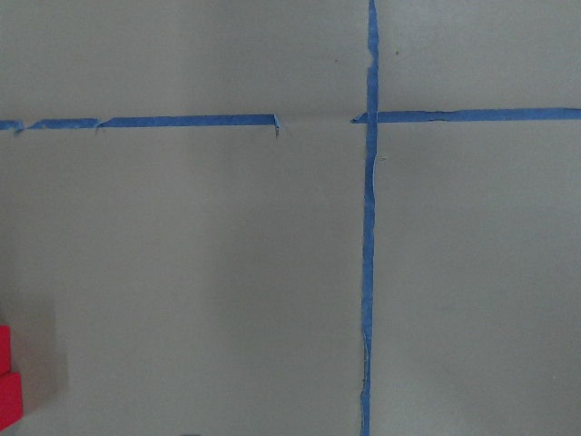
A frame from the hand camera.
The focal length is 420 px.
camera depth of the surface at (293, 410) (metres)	0.397
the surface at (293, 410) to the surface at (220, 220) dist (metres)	0.193
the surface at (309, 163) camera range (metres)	0.391
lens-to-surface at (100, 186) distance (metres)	0.425
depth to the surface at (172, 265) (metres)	0.414
